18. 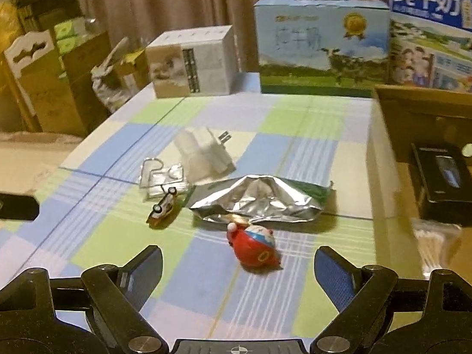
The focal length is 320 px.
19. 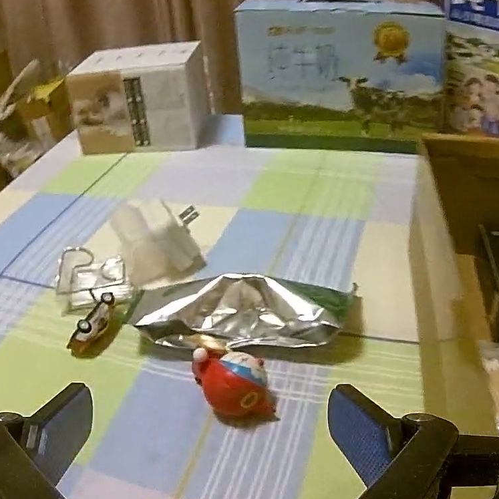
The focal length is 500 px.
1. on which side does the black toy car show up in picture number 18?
Left.
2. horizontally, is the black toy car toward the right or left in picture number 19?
Left.
